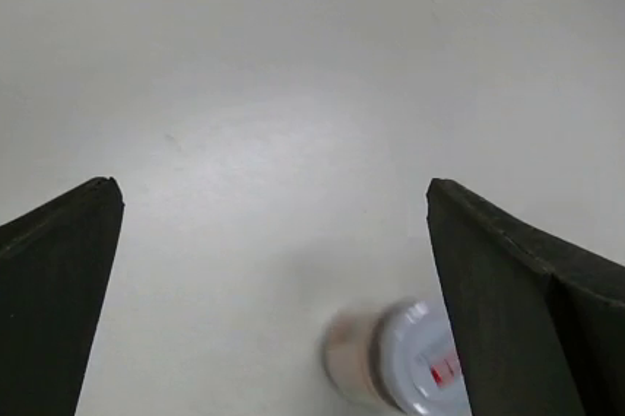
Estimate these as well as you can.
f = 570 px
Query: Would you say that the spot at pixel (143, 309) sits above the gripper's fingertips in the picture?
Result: No.
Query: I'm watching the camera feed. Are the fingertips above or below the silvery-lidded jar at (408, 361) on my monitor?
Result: Above.
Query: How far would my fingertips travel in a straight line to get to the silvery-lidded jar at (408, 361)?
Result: 0.179 m.
